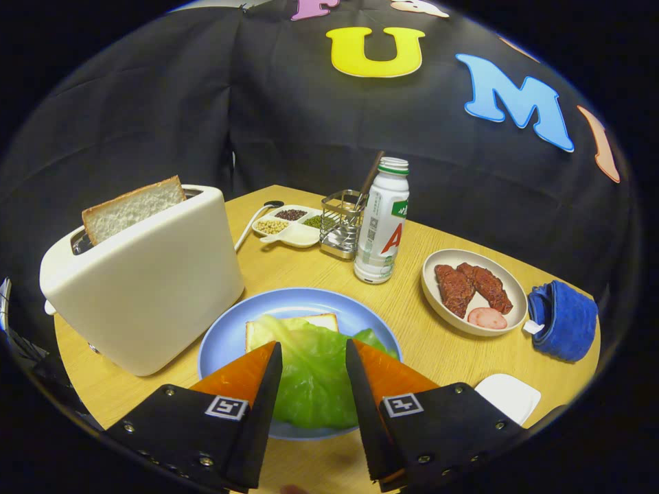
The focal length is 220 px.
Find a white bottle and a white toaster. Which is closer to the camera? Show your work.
White bottle: at (382, 224), depth: about 28.2 cm
White toaster: at (158, 296), depth: about 17.1 cm
Depths: 17.1 < 28.2
Answer: white toaster
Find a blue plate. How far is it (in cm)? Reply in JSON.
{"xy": [230, 339], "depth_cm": 22.9}
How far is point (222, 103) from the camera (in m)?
0.658
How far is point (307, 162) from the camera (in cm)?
67.7
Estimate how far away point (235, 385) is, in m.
0.085
